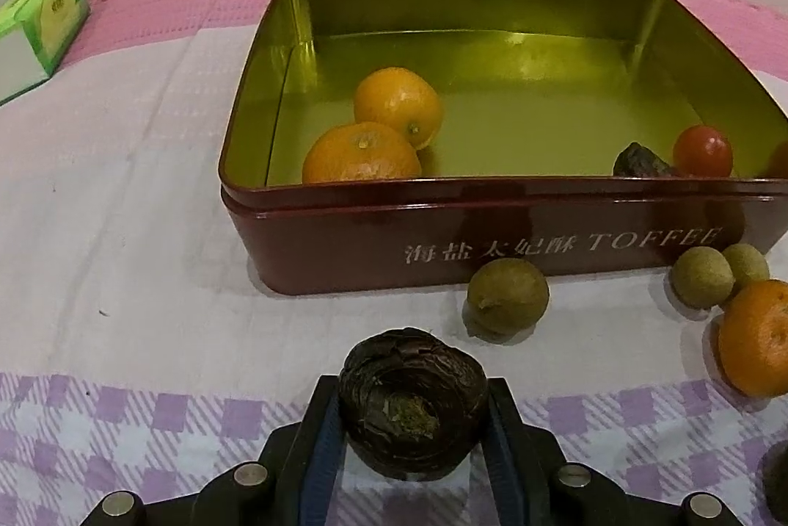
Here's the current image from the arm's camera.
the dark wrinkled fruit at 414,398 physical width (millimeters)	36
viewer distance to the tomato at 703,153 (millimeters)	164
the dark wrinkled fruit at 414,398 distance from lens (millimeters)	104
